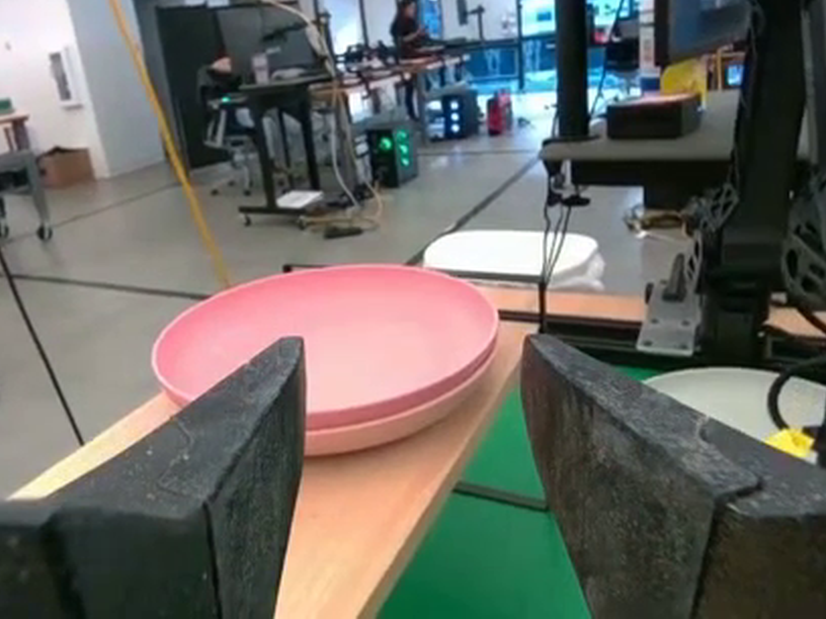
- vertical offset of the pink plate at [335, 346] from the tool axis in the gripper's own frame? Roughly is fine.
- The gripper should go 0.14 metres down.
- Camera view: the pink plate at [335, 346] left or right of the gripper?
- I'm going with left.
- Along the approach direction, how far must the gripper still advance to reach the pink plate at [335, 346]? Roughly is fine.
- Close to 0.28 metres.
